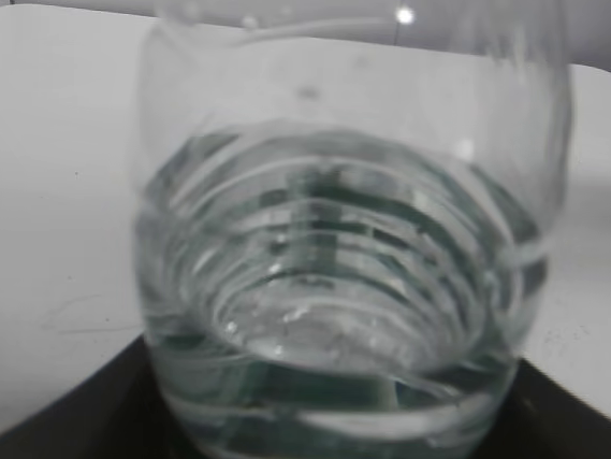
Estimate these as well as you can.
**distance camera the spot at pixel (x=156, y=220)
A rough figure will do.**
Somewhere near 226 mm.

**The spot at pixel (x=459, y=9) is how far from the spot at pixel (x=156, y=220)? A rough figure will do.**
Best guess: 310 mm.

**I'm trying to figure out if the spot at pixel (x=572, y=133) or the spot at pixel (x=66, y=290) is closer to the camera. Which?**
The spot at pixel (x=66, y=290), by the look of it.

